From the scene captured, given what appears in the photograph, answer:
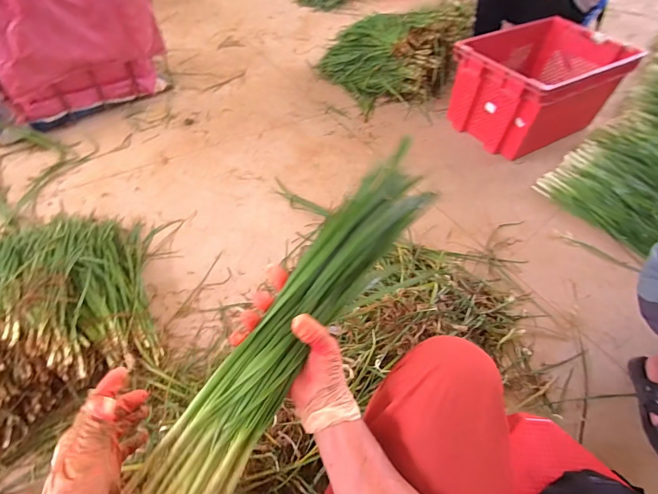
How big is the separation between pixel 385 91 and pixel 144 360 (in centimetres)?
152.3

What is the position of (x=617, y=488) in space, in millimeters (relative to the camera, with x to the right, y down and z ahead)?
(390, 328, 499)

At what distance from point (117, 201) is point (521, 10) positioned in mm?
1974

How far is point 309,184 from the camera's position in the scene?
1.29 meters

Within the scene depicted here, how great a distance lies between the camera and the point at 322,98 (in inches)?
68.27

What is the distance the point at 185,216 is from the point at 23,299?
0.50 meters

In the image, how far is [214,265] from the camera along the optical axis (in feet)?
3.45

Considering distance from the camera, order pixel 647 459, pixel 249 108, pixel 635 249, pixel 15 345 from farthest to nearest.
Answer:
pixel 249 108 → pixel 635 249 → pixel 647 459 → pixel 15 345

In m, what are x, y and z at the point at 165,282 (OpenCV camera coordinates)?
(-0.457, 0.100, 0.992)

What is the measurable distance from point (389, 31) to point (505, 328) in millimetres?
1441

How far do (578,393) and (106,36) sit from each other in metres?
1.90

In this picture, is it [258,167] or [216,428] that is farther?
[258,167]

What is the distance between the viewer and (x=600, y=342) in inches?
38.61

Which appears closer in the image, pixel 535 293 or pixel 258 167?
pixel 535 293

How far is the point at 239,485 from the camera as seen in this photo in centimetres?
67.7

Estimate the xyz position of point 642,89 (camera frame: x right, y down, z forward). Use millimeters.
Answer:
(1487, -747, 1808)

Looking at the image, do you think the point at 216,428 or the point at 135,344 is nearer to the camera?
the point at 216,428

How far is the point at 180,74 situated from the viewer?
1745mm

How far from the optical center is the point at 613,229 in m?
1.26

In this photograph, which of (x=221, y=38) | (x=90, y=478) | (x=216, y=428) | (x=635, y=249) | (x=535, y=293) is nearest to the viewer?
(x=90, y=478)

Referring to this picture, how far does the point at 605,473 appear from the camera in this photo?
546 mm

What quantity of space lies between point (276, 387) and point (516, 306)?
2.742 feet

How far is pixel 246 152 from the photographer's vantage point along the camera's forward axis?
140.3 cm
